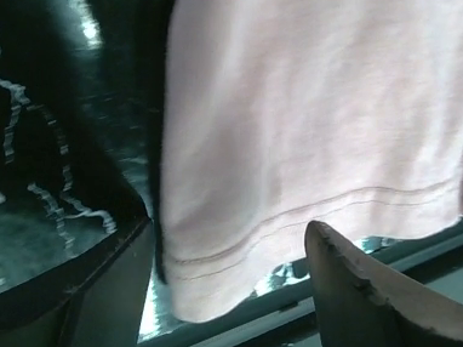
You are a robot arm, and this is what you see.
[request] How far does the pink cloth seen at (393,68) sit to either side of the jaws?
[reply] right: 55 millimetres
[request] how far do I still have to push forward to be even with the pink cloth
[reply] 46 millimetres
